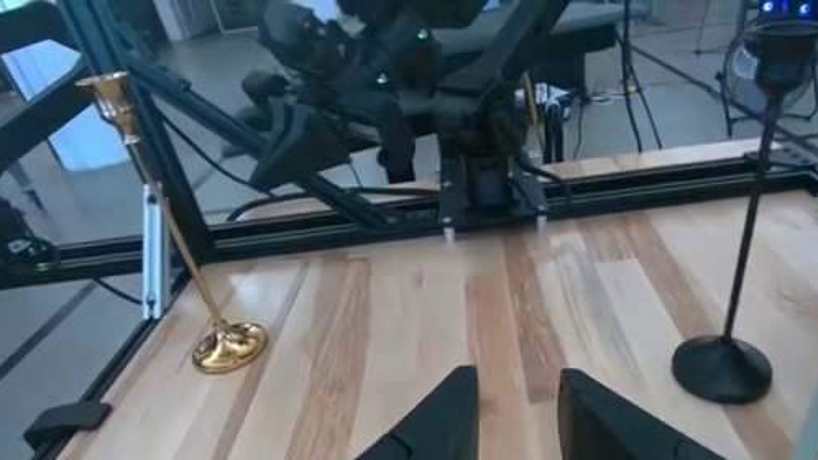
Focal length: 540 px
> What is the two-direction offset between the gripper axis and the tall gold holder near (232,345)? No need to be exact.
22 cm left, then 15 cm down
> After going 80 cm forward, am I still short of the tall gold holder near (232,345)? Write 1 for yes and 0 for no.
0
